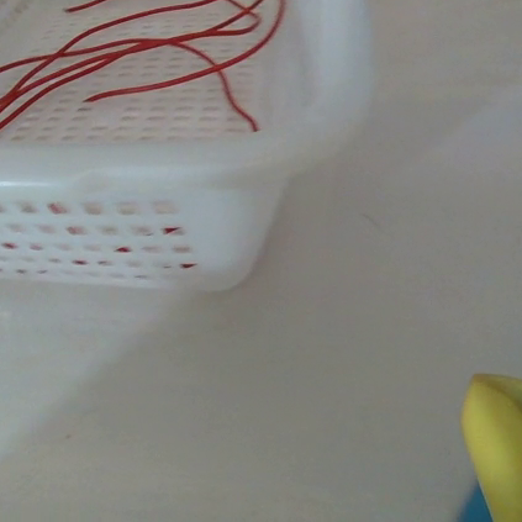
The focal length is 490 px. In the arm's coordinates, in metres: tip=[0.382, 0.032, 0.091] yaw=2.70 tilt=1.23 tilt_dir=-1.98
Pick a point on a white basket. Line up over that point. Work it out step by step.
White basket: pixel (161, 191)
Where the gripper would land: (241, 504)
Gap right in the image ≈ -0.011 m
Gap up in the image ≈ 0.038 m
Image right, in the arm's axes = (cos(yaw), sin(yaw)) = (cos(2.70), sin(2.70)) = (-0.904, 0.427)
Image up, in the arm's axes = (-sin(yaw), cos(yaw)) = (-0.427, -0.904)
Move = gap right × image right + gap up × image up = -0.011 × (-0.904, 0.427) + 0.038 × (-0.427, -0.904) = (-0.006, -0.039) m
Goal = tip + move = (0.382, 0.032) + (-0.006, -0.039) = (0.376, -0.007) m
Length of the move = √((-0.006)² + (-0.039)²) = 0.039 m
Lined up to begin with (within 0.02 m)? 0.039 ≥ 0.02, so no
